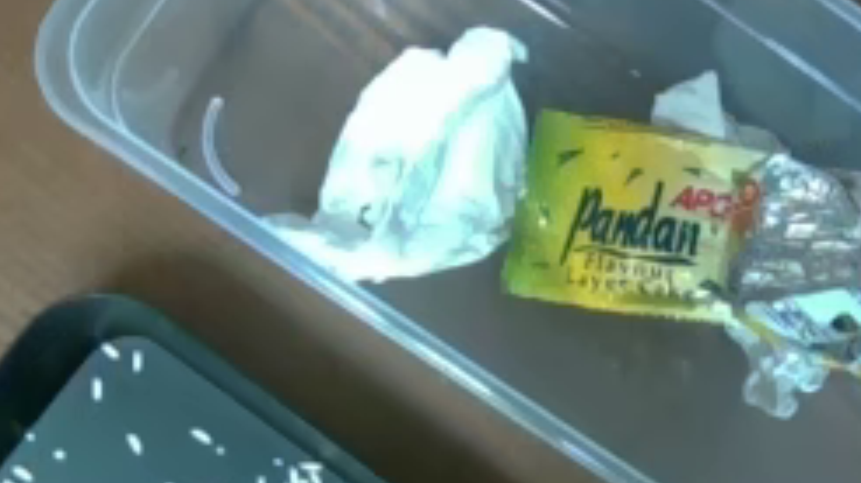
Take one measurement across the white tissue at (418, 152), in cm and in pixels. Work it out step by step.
Real size ≈ 5.6 cm
Endpoints: (356, 106), (510, 221)
Size in pixels = √((510 − 356)² + (221 − 106)²) = 192 px
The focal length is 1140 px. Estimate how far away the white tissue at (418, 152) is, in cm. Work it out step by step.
Depth = focal length × real size / size in pixels = 1140 × 5.6 / 192 = 33.2 cm
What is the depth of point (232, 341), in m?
0.35
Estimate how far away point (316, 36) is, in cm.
36.4
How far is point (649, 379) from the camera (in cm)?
37.1
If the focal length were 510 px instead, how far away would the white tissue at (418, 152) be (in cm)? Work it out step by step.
Depth = focal length × real size / size in pixels = 510 × 5.6 / 192 = 14.9 cm
